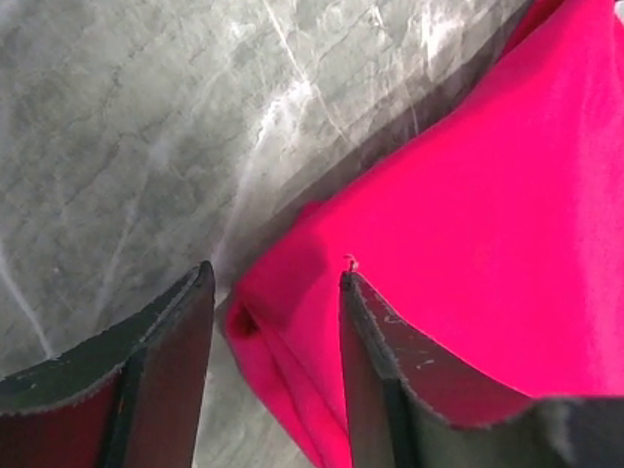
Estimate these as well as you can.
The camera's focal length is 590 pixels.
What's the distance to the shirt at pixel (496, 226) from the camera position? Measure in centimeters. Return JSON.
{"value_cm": 20.9}

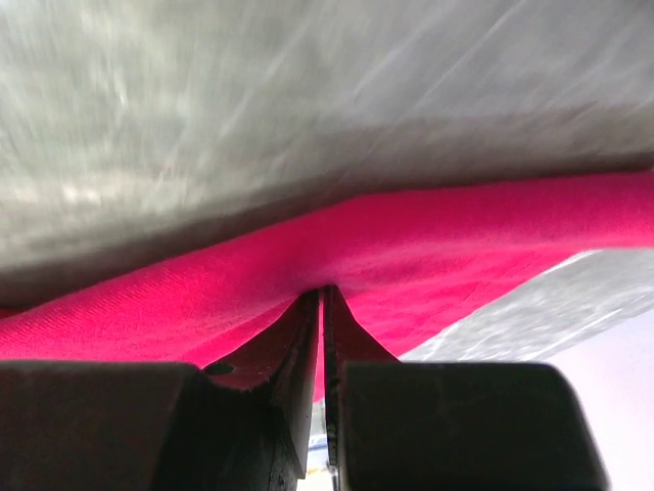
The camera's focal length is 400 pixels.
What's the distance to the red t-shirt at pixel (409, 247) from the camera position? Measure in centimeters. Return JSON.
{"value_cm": 11.8}

